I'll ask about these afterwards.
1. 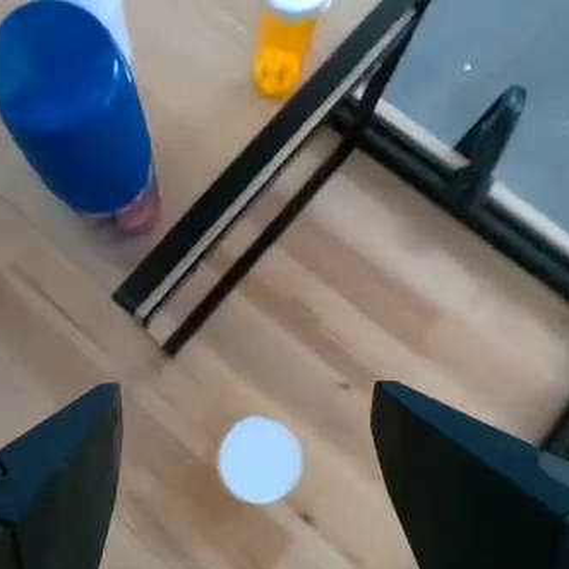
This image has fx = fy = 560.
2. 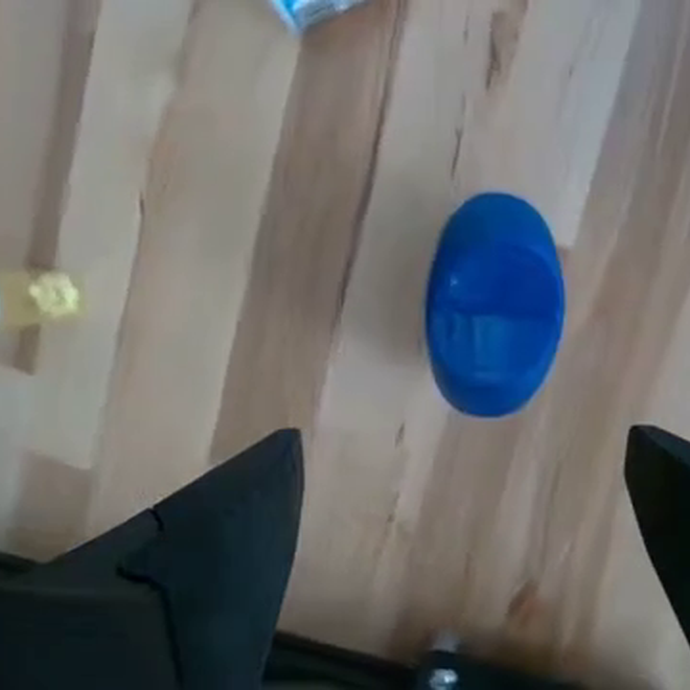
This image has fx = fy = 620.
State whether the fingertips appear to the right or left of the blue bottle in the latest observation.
Left.
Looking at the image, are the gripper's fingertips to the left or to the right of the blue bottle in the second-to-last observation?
Right.
